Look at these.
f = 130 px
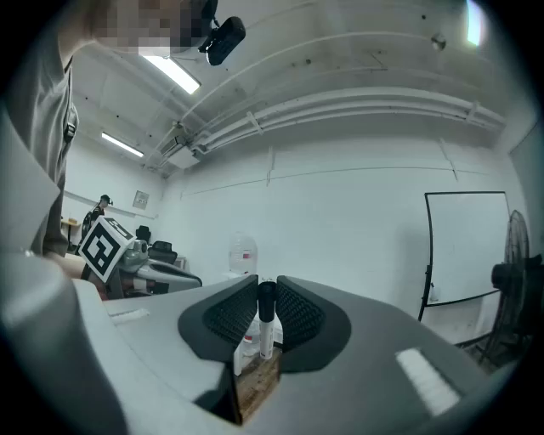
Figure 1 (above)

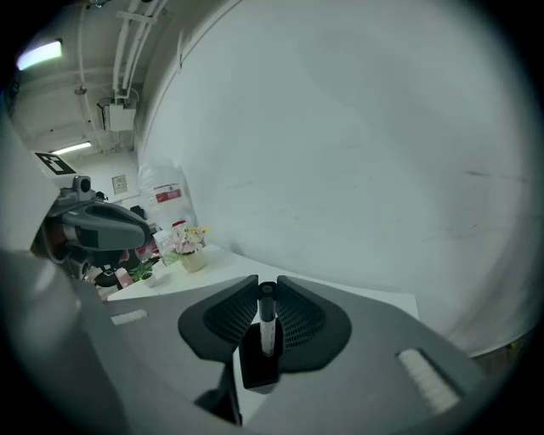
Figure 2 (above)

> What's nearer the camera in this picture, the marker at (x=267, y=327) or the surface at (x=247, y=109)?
Pretty sure it's the marker at (x=267, y=327).
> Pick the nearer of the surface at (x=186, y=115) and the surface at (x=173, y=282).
The surface at (x=173, y=282) is closer.
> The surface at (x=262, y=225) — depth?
48.6 centimeters, roughly.
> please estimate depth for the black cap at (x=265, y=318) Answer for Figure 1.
10.5 centimeters, roughly.
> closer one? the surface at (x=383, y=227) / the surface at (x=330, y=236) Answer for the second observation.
It looks like the surface at (x=383, y=227) is nearer.
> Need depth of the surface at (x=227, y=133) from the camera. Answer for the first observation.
Roughly 184.7 centimeters.
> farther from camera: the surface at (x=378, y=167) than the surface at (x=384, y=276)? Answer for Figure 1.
Yes
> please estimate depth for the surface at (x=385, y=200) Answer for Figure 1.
It's roughly 104.0 centimeters from the lens.
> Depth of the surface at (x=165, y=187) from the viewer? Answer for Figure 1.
Somewhere near 380.7 centimeters.
